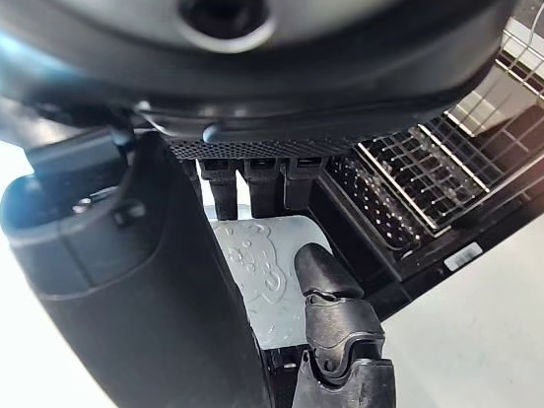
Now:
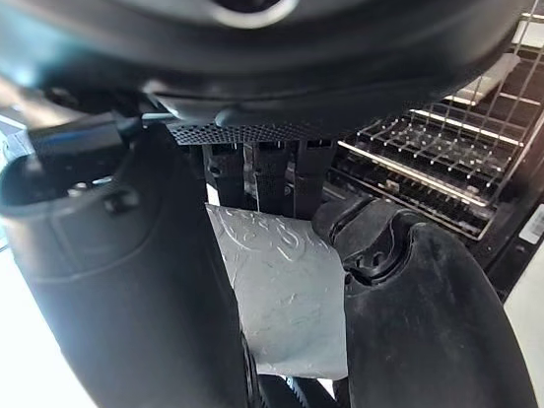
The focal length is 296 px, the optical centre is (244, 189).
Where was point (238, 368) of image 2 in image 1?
on the gripper
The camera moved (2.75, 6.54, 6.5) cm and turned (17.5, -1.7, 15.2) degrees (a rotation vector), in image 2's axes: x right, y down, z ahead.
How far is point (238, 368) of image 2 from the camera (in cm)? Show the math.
Same point in image 1: it moves with the camera, so can't triangulate
Depth ≈ 7.4 cm
